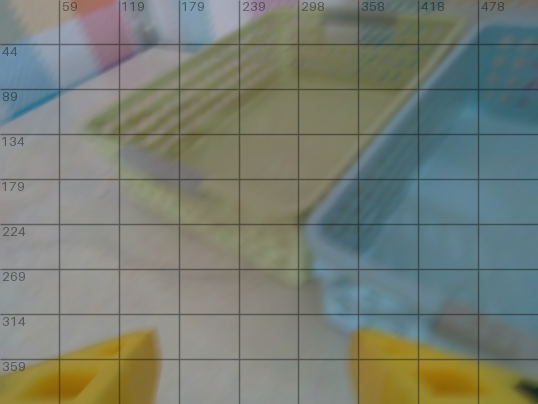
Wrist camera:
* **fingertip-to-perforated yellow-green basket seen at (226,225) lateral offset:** left 0.016m
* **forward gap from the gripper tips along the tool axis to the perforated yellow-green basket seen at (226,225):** 0.142m
